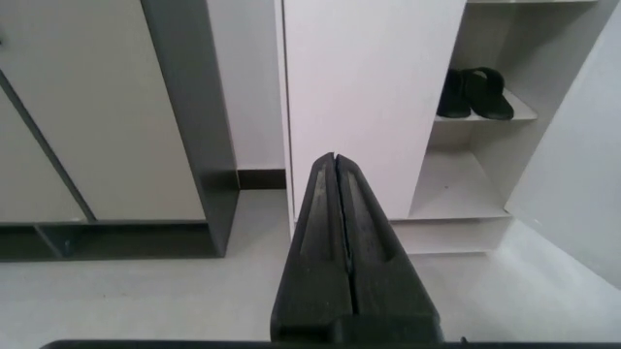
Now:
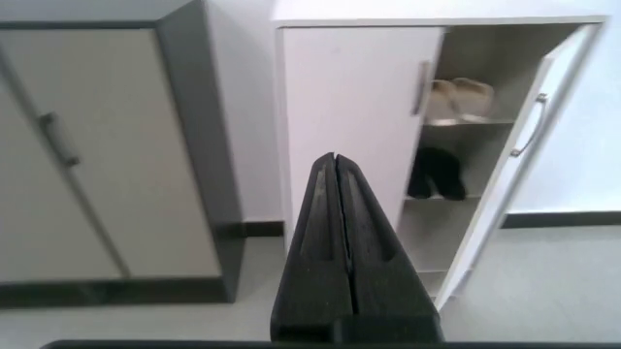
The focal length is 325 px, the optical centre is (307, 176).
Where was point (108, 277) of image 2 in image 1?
[67, 220]
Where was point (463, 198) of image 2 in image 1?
[509, 119]
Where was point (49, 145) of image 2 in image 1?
out of view
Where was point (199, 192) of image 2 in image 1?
[169, 91]
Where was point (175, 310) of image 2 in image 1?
[153, 266]
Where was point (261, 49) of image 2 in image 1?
out of view
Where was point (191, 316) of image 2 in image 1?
[173, 273]
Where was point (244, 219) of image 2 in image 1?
[237, 167]
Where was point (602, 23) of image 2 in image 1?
out of view
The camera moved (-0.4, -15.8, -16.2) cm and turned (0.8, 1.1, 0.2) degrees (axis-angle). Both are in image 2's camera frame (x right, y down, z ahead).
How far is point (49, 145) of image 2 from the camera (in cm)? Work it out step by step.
In image 1: out of view, so can't triangulate
Depth ≈ 60.0 cm
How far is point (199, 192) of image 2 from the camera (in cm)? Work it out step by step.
In image 1: (169, 91)
Lens distortion: small
Without the rotation = (169, 91) rotated by (-0.8, -1.1, -0.2) degrees = (162, 96)
Shift in y = 96 - 192 = -96 px
Pixels from centre = 96 - 176 = -80 px
Depth = (focal length × move down - pixels from centre × move ahead) / shift = (325 × (-15.8) - (-80) × (-16.2)) / (-96) = (-5135 - 1296) / (-96) = -6431 / (-96) = 67.0 cm
